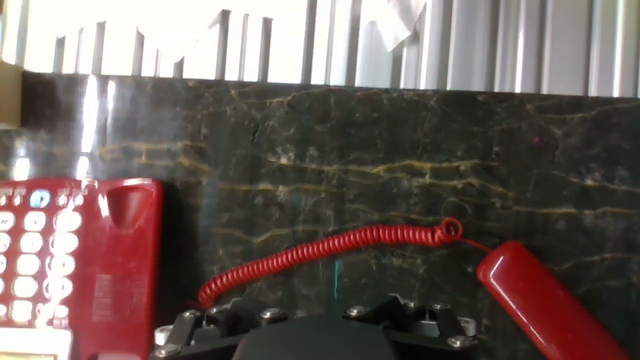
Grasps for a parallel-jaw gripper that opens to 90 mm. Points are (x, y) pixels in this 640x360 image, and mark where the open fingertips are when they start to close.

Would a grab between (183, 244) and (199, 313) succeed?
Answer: No

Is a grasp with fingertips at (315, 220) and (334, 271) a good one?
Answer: Yes

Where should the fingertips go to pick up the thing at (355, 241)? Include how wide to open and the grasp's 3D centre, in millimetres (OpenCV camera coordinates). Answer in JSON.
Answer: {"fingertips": [[321, 225], [331, 265]], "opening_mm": 36, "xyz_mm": [3, 60, 389]}

